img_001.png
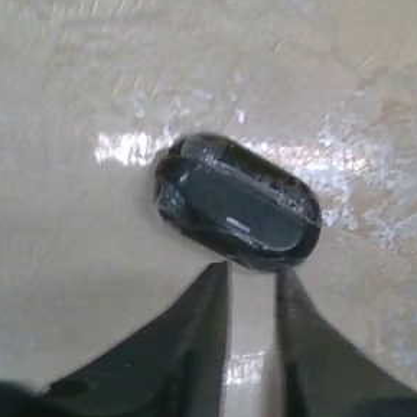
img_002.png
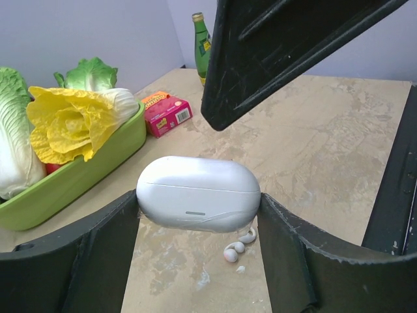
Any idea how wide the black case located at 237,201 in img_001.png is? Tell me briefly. Roughly 0.039m.
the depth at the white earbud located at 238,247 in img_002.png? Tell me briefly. Roughly 0.315m.
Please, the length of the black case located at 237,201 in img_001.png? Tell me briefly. Best guess, 0.066m.
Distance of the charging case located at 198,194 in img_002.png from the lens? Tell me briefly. 0.128m from the camera.
